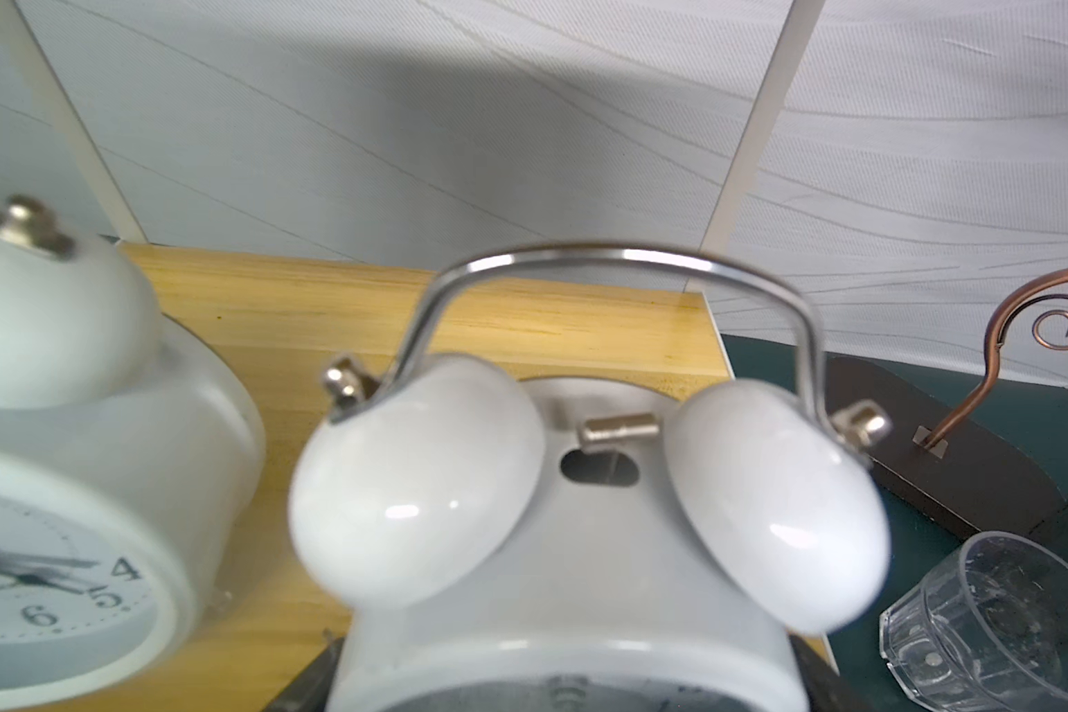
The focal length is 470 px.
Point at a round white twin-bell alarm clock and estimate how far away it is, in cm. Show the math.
Pixel: (580, 544)
Opposite edges: (292, 532), (886, 525)
Size in pixels = √((886 - 292)² + (532 - 525)²) = 594 px
Physical size ≈ 8.4 cm
Depth = focal length · physical size / size in pixels = 470 · 8.4 / 594 = 6.6 cm
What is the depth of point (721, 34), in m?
0.331
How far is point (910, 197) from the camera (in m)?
0.402
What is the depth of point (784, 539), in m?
0.062
